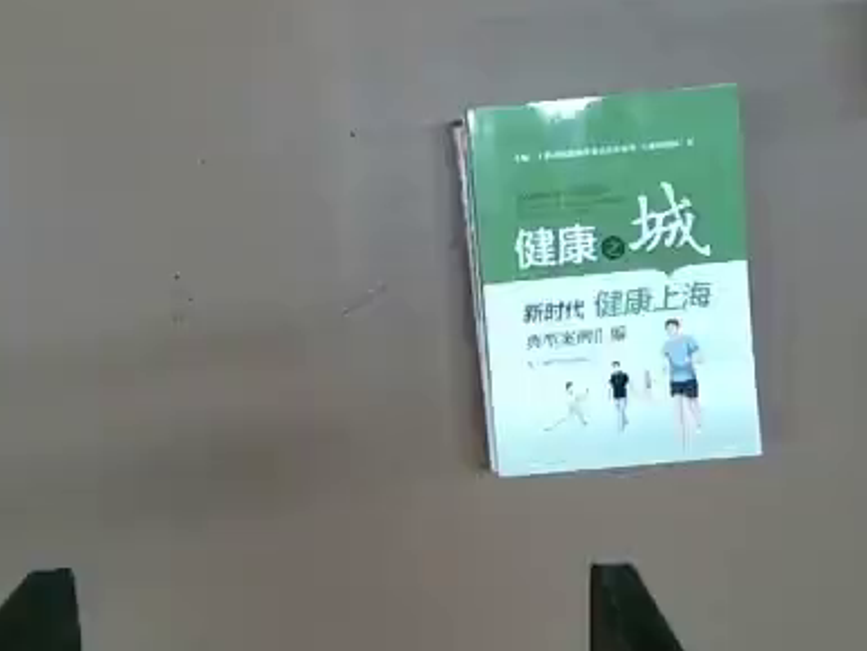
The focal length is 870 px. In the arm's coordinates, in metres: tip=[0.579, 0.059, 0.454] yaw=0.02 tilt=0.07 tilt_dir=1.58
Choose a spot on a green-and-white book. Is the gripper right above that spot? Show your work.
Green-and-white book: pixel (612, 279)
Going straight down, the gripper lands at: (379, 315)
Gap right in the picture ~ 0.150 m
Gap up in the picture ~ 0.026 m
Picture right, in the arm's axes = (cos(yaw), sin(yaw)) = (cos(0.02), sin(0.02)) = (1.000, 0.020)
Picture up, in the arm's axes = (-sin(yaw), cos(yaw)) = (-0.020, 1.000)
Move = gap right * picture right + gap up * picture up = 0.150 * (1.000, 0.020) + 0.026 * (-0.020, 1.000) = (0.149, 0.029) m
New position = tip + move = (0.579, 0.059) + (0.149, 0.029) = (0.728, 0.088) m
Distance to move = sqrt(0.149**2 + 0.029**2) = 0.152 m
Lined up (within 0.02 m)? 0.152 >= 0.02, so no
